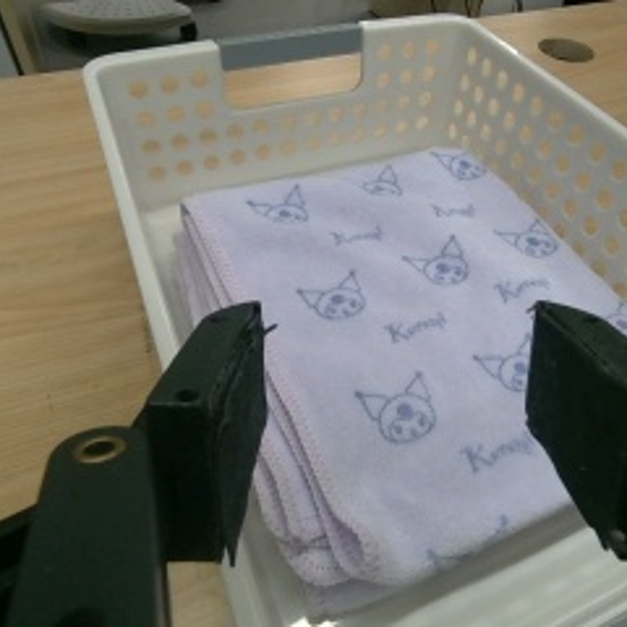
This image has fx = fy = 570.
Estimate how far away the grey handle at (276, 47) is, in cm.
31.0
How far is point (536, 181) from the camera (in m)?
0.295
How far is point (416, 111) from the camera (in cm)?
34.6
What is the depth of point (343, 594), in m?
0.176
